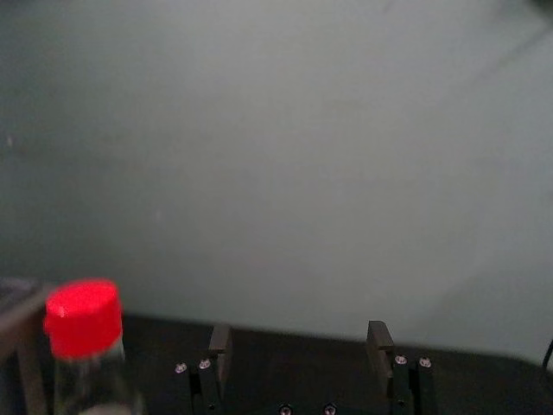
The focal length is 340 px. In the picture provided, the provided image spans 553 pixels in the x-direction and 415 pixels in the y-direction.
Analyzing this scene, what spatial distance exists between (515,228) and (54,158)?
929 millimetres

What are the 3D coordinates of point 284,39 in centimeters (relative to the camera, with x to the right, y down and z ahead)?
(1.6, -29.9, 59.8)

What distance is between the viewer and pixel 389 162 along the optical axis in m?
0.631

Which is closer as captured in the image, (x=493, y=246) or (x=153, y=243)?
(x=493, y=246)

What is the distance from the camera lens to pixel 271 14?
0.591 meters

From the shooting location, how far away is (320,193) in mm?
661

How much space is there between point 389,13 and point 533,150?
349mm

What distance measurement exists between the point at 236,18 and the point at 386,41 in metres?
0.266

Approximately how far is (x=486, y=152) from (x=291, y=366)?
0.514m

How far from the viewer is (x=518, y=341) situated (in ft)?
2.298

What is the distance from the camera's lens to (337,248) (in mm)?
687

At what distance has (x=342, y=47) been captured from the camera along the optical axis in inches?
23.23

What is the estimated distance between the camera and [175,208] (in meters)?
0.703

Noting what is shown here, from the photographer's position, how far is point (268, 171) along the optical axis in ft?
2.169

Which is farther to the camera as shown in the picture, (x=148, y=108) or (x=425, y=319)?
(x=425, y=319)

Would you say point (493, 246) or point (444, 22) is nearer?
point (444, 22)

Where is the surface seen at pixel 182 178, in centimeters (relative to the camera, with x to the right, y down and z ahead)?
(-18.7, -6.0, 68.4)
